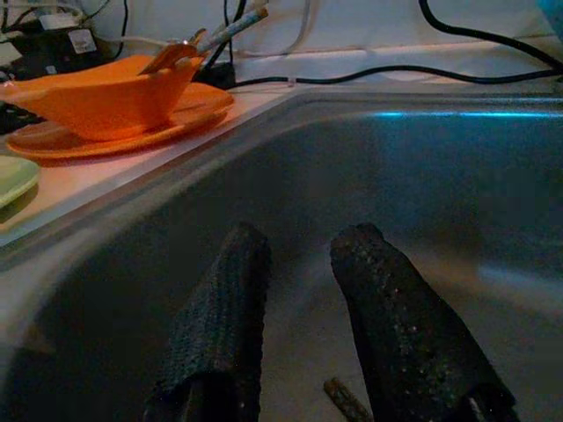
When you look at this picture and think about how far things are from the camera, which would you say is nearer, the point at <119, 254> or the point at <50, 287>?
Answer:
the point at <50, 287>
Who's closer to the camera, the point at <49, 282> or the point at <92, 173>?
Answer:
the point at <49, 282>
Give me the depth of the point at <226, 39>.
Answer:
approximately 30.7 cm
How far back from the lens is the point at <356, 100>?
Answer:
approximately 33.7 cm
Quick one: depth of the point at <244, 121>?
Answer:
approximately 33.2 cm
